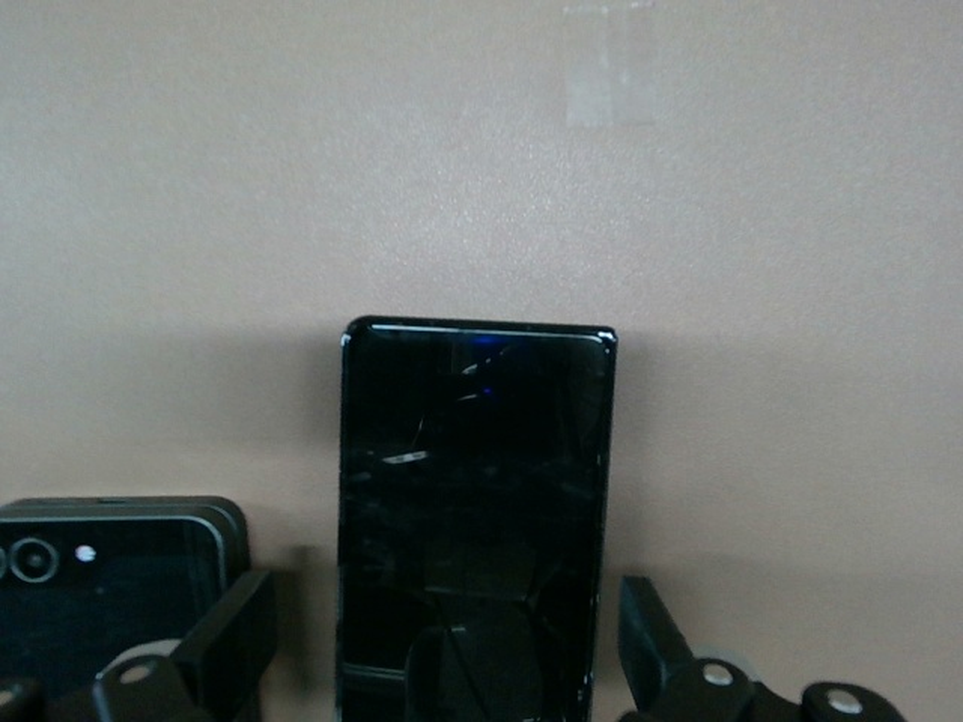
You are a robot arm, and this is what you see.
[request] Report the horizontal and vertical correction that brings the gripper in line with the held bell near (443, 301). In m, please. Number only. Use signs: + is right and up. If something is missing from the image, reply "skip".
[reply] skip
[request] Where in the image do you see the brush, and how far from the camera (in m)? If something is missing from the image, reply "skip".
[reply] skip
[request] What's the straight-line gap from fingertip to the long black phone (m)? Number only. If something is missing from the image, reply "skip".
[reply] 0.034
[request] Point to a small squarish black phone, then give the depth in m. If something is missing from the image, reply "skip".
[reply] (106, 579), 0.155m
